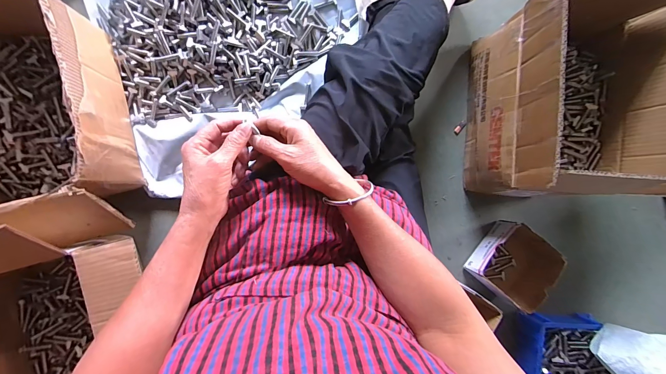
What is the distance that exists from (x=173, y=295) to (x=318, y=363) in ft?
0.638

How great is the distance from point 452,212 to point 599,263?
0.428 m

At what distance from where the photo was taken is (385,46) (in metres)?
0.448

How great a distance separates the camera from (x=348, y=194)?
33.9 cm

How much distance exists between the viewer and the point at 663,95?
0.497 meters

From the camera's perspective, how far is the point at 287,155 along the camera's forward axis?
33.3 cm

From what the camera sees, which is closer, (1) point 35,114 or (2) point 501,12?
(1) point 35,114

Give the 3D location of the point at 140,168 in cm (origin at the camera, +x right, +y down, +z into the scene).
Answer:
(-40.4, -3.9, 62.8)

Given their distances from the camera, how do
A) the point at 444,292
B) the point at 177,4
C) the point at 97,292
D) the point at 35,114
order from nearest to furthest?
the point at 444,292 → the point at 97,292 → the point at 35,114 → the point at 177,4

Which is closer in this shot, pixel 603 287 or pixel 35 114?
pixel 35 114

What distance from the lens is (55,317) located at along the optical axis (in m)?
0.606

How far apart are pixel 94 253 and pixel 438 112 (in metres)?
0.731

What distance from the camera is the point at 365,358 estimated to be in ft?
0.664

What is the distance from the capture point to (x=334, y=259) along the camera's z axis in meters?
0.388

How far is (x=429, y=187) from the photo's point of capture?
70.9 centimetres

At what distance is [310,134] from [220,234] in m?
0.163

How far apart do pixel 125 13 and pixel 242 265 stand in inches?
25.23

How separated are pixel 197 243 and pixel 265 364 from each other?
18.4cm

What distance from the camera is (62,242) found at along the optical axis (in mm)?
549

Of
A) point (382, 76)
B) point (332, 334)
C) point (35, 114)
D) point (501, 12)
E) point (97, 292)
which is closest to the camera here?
point (332, 334)

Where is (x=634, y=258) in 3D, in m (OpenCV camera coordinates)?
(0.786, 0.188, 0.779)

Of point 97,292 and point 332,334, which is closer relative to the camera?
point 332,334

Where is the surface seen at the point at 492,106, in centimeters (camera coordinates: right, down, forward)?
(32.3, -16.2, 60.5)
